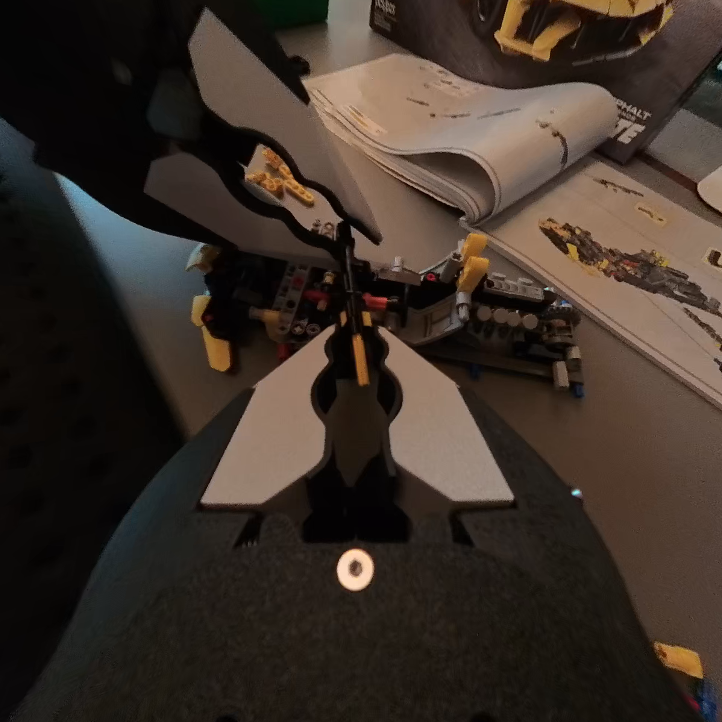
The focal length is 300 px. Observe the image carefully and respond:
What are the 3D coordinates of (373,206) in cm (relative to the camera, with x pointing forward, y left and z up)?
(25.1, -1.1, 12.8)

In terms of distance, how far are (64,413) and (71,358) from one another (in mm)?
29

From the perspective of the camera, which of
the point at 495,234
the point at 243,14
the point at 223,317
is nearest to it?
the point at 243,14

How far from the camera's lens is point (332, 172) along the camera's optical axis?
0.438 ft

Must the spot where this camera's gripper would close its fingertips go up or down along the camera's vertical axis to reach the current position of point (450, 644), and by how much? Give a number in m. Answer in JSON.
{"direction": "down", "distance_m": 0.054}

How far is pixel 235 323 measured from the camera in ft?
0.573

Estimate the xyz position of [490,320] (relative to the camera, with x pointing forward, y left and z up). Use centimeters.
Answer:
(16.4, -7.1, 2.2)

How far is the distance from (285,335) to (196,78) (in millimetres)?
104

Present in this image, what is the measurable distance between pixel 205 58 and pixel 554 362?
0.700ft

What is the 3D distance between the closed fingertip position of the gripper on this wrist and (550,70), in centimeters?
38.0

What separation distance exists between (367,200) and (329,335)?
182 mm

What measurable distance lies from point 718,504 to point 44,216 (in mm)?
427

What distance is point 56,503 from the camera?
0.391ft

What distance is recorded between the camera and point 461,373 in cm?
18.6

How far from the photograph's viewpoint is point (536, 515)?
61mm

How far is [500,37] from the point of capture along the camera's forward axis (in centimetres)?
32.5

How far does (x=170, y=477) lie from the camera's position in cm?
6.8

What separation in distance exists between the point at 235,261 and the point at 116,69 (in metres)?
0.086

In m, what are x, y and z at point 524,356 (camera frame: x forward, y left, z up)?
(0.183, -0.099, 0.003)

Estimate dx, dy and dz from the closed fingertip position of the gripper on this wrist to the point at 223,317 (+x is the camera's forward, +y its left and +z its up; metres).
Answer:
(0.015, 0.075, 0.009)

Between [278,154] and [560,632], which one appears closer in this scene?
[560,632]

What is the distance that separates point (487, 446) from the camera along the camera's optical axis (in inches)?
2.98

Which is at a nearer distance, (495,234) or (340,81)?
(495,234)

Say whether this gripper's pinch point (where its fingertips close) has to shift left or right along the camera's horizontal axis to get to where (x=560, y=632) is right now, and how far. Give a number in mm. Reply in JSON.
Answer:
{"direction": "right", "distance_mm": 29}

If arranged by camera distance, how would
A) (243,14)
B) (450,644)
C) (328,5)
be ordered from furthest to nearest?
1. (328,5)
2. (243,14)
3. (450,644)

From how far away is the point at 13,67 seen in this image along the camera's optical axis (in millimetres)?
98
